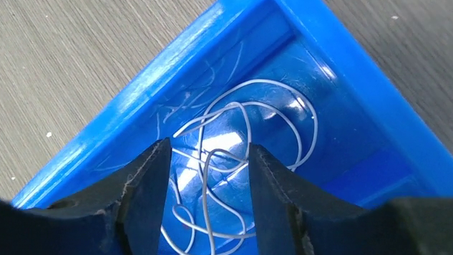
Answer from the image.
What side-to-side motion aligns the claw with the blue plastic bin at (331, 27)? A rough figure will do.
That's 4 cm to the right.

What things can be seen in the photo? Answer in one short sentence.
A blue bin, a tangled pale cord, a dark gripper and a grey-brown wood-grain surface.

please estimate depth for the blue plastic bin at (331, 27)
A rough figure will do.
That's 10 cm.

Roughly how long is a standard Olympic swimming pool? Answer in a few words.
About 50 metres

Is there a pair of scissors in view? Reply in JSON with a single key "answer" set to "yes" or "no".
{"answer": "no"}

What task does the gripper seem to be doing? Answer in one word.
Grasping

